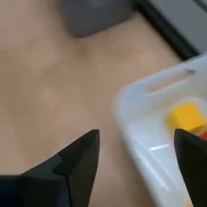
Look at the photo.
Is the fingertip distance to the white bin near (132,96) shorter than 14 centimetres?
a) Yes
b) No
a)
